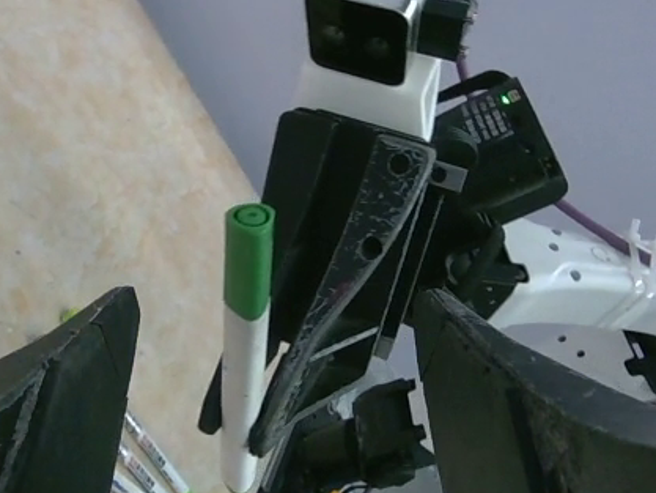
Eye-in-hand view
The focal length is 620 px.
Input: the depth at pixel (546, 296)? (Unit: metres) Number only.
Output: 0.383
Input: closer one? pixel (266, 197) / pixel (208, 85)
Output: pixel (266, 197)
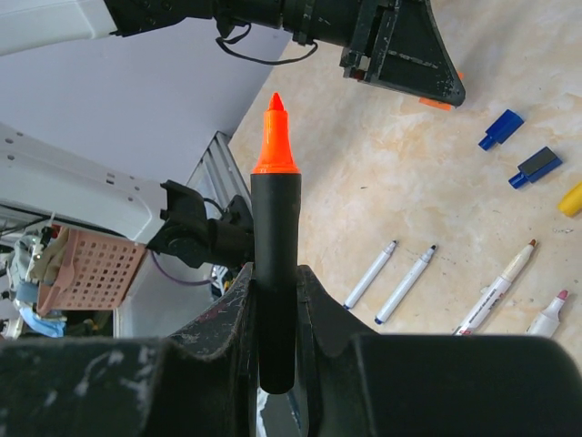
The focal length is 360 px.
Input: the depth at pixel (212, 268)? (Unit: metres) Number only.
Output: 0.587
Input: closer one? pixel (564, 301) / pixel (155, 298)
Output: pixel (564, 301)
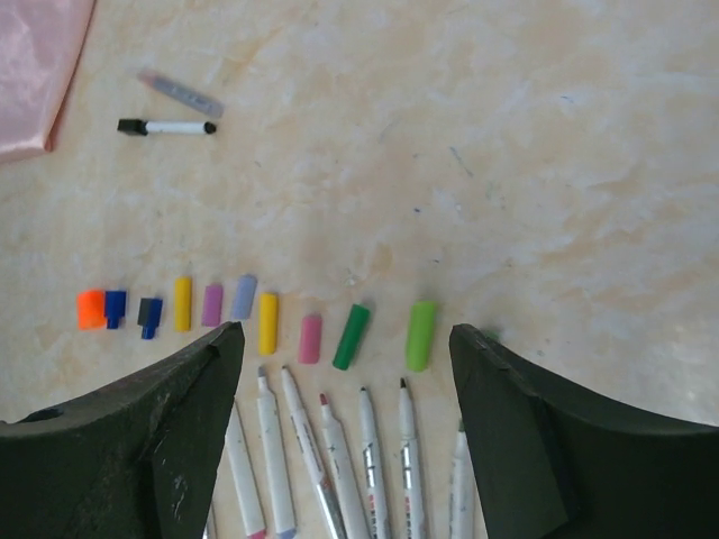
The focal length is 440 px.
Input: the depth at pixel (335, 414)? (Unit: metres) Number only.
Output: 0.283
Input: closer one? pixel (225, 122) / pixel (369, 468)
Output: pixel (369, 468)
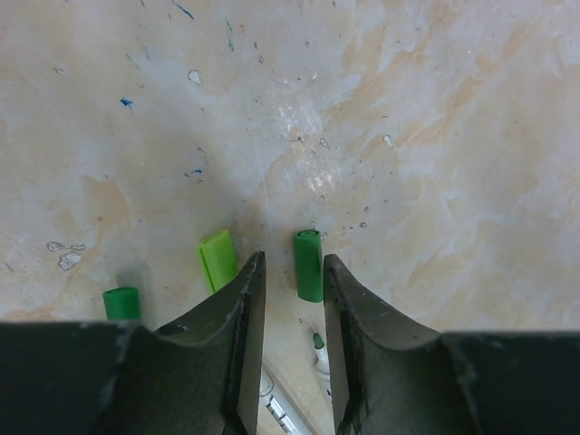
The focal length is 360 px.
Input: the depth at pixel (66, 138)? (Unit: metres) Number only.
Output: 0.124
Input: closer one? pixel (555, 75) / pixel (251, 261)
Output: pixel (251, 261)
